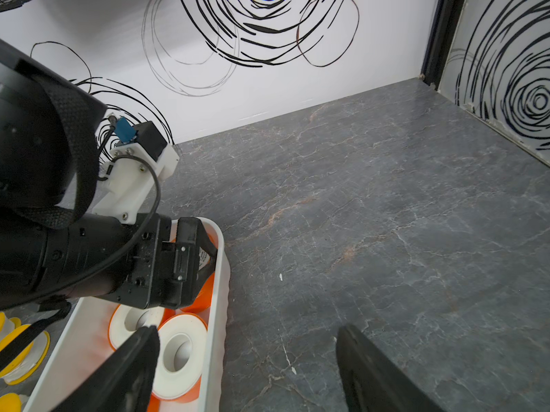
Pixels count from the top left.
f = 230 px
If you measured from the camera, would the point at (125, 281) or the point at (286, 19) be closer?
the point at (125, 281)
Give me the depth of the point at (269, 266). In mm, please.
about 296 mm
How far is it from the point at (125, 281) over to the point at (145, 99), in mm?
about 499 mm
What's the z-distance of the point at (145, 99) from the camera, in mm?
about 515 mm
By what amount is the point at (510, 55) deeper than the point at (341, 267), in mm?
about 125 mm
